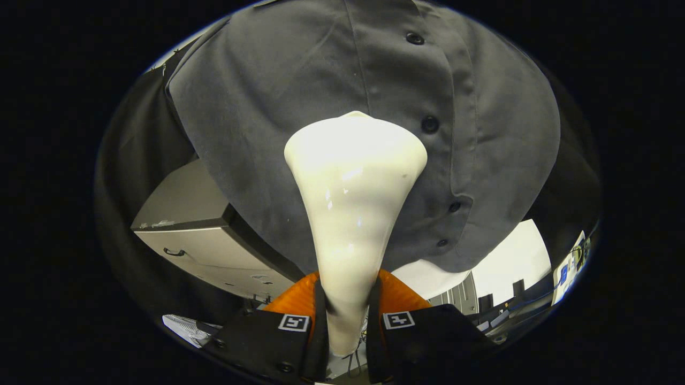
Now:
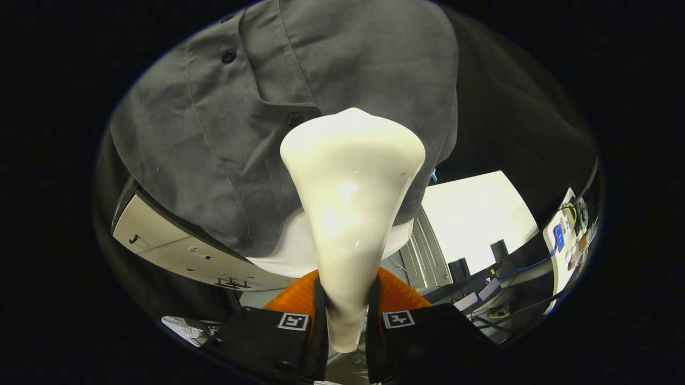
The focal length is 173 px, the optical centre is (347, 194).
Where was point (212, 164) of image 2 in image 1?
hidden
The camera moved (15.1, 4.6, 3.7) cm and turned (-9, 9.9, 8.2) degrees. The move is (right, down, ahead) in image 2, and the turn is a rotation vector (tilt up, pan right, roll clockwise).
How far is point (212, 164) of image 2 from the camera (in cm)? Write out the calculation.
In image 1: hidden, so can't triangulate
Depth ≈ 15.5 cm
